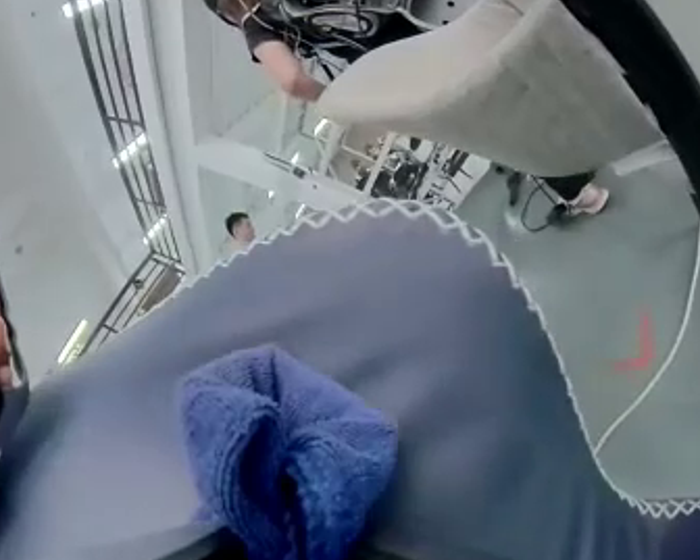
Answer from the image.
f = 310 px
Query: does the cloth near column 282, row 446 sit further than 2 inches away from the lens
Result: Yes.
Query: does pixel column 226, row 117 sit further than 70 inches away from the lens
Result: Yes.
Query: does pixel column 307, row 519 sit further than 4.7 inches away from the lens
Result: No.
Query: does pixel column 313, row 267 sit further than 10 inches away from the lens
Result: No.
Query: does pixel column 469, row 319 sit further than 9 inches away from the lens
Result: No.
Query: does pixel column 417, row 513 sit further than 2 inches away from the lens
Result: Yes.
